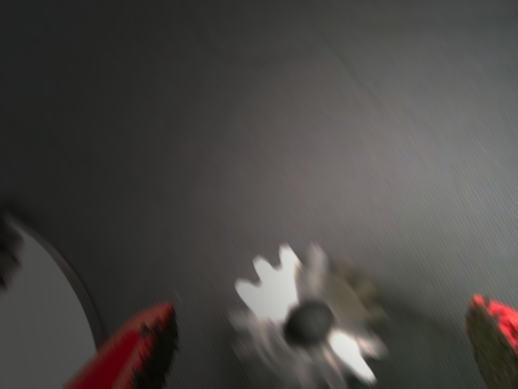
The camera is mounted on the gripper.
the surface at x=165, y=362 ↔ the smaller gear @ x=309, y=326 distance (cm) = 5
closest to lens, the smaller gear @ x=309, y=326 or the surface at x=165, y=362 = surface at x=165, y=362
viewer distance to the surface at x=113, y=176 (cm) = 14
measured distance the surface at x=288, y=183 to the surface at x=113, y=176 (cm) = 6
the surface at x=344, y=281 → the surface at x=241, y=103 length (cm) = 7
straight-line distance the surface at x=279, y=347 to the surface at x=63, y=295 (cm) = 7
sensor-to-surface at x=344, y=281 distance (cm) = 13
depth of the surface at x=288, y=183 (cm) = 14
